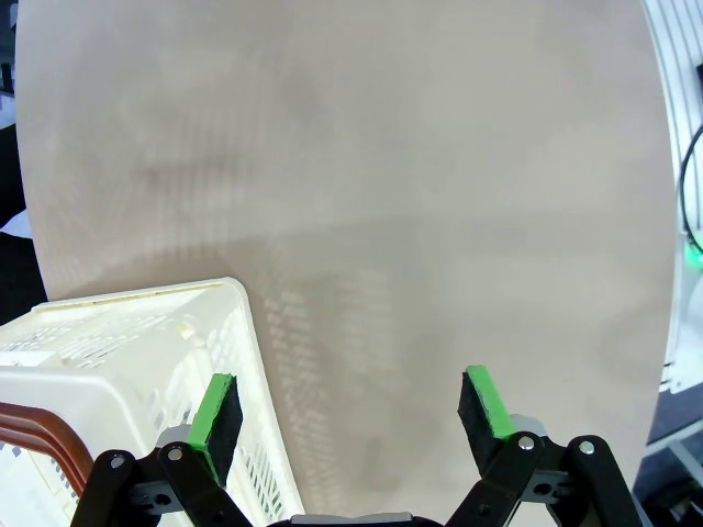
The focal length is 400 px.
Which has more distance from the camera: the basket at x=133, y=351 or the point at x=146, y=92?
point at x=146, y=92
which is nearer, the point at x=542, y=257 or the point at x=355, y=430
point at x=542, y=257
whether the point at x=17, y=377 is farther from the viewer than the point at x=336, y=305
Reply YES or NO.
NO
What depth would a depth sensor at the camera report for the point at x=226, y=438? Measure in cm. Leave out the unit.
11.0
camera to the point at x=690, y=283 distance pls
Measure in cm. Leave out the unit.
39.1
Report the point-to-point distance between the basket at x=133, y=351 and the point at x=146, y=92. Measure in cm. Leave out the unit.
21.6
